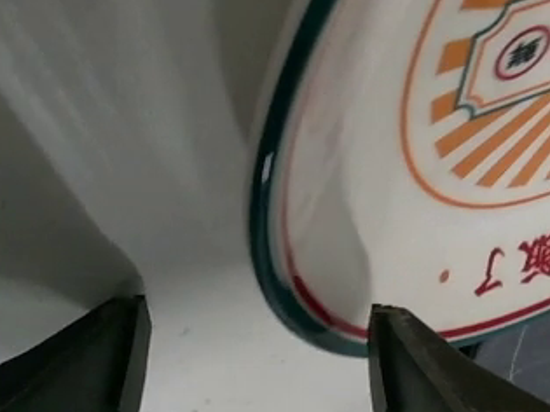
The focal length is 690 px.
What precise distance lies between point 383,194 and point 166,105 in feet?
0.188

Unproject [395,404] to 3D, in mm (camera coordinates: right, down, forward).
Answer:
(22, 36, 124)

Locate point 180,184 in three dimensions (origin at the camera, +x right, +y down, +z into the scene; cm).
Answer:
(-1.7, -0.4, 12.5)

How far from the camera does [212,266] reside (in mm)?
149

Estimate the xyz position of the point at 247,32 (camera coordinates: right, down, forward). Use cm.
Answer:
(-0.4, -2.6, 10.5)

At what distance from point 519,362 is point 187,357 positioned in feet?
0.691

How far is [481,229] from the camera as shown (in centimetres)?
17.9

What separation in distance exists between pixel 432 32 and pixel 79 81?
5.8 centimetres

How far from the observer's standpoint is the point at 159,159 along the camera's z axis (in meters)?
0.118

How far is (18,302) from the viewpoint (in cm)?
13.1

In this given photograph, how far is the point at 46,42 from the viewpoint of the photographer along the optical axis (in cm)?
9.2

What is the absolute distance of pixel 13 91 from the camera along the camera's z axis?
9.5 centimetres

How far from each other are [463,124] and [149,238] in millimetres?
67

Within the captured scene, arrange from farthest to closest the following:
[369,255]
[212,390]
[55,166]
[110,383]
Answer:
1. [212,390]
2. [369,255]
3. [110,383]
4. [55,166]

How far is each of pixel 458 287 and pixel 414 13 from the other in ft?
0.306

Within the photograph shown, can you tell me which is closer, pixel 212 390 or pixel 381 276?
pixel 381 276

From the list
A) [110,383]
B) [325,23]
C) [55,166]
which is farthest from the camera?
[110,383]

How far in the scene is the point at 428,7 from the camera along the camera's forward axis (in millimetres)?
111

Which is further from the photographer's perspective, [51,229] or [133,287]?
[133,287]

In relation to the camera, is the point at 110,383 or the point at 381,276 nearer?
the point at 110,383

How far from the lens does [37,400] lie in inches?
3.63

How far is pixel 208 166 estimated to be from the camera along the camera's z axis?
124mm

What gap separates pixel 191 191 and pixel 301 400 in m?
0.137
